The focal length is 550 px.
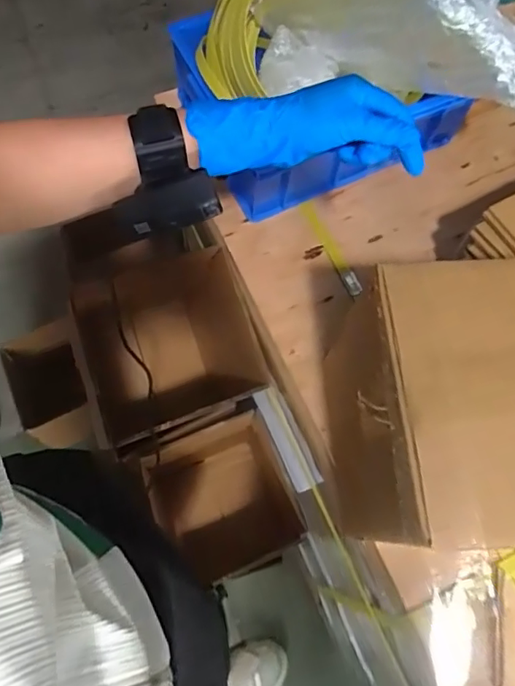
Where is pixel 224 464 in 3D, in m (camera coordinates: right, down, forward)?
(-0.059, 0.194, 1.067)

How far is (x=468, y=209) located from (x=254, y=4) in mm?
385

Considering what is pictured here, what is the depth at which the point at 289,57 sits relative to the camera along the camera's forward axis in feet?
1.928

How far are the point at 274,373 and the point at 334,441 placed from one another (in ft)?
0.353

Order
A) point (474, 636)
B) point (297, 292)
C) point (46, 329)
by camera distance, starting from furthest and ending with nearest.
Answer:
point (46, 329), point (297, 292), point (474, 636)

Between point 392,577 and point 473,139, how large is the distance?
22.01 inches

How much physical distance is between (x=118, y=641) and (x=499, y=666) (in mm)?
409

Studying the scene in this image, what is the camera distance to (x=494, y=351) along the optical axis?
386 mm

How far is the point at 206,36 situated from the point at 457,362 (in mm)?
505

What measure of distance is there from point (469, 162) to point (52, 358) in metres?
0.935

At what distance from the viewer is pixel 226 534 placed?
40.45 inches

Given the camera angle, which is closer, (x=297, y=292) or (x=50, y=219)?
(x=50, y=219)

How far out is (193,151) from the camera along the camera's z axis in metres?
0.372

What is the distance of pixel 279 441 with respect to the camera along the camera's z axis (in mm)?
801

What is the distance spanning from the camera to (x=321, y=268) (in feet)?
2.244

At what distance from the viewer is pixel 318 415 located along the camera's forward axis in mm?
635

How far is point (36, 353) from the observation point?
121.4 cm

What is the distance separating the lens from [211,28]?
61.7cm

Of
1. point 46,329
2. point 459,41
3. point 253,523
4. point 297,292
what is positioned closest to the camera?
point 459,41

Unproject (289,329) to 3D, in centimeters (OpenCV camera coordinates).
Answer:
(3.9, -2.8, 66.6)

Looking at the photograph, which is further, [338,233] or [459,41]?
[338,233]

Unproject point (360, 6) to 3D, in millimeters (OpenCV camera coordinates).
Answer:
(104, -336, 485)

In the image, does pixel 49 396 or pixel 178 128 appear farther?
pixel 49 396
